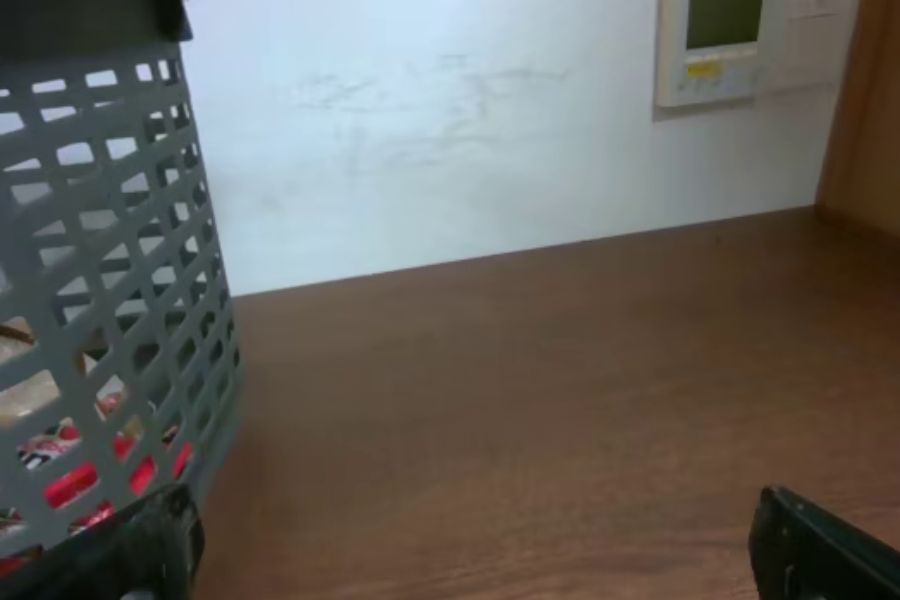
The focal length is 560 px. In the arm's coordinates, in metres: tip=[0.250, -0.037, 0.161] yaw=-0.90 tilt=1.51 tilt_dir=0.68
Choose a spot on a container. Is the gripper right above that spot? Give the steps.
Container: pixel (88, 293)
Spot straight below the gripper: below the picture
Gap right in the picture ~ -0.161 m
Gap up in the picture ~ 0.134 m
Picture right, in the arm's axes = (cos(yaw), sin(yaw)) = (cos(-0.90), sin(-0.90)) = (0.622, -0.783)
Picture up, in the arm's axes = (-sin(yaw), cos(yaw)) = (0.783, 0.622)
Move = gap right * picture right + gap up * picture up = -0.161 * (0.622, -0.783) + 0.134 * (0.783, 0.622) = (0.005, 0.209) m
New position = tip + move = (0.250, -0.037) + (0.005, 0.209) = (0.255, 0.172) m
Length of the move = sqrt(0.005**2 + 0.209**2) = 0.209 m
Lined up (within 0.02 m)? 0.209 >= 0.02, so no
